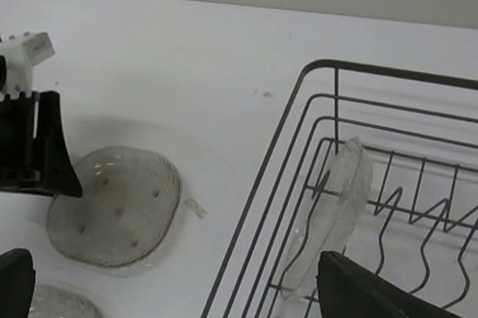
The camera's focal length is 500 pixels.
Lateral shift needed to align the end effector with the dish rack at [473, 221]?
26.6 centimeters right.
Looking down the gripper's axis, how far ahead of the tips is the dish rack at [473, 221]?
Around 20.0 centimeters.
